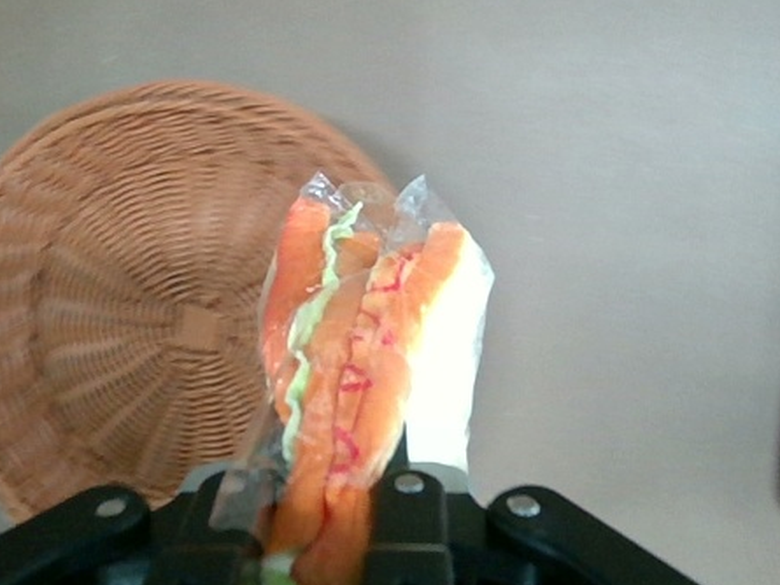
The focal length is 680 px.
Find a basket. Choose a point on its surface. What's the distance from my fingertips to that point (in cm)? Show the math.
Where the fingertips would meet: pixel (341, 429), depth ≈ 16.3 cm
Basket: pixel (104, 263), depth ≈ 41.9 cm
Forward = object depth - fingertip depth = 41.9 - 16.3 = 25.6 cm
Right of the fingertips ≈ -16.6 cm
Down from the fingertips ≈ -2.1 cm
Distance = √(forward² + right² + down²) = √(25.6² + (-16.6)² + (-2.1)²) = 30.6 cm
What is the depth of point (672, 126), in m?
0.42
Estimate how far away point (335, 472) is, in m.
0.12
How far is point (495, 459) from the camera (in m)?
0.44
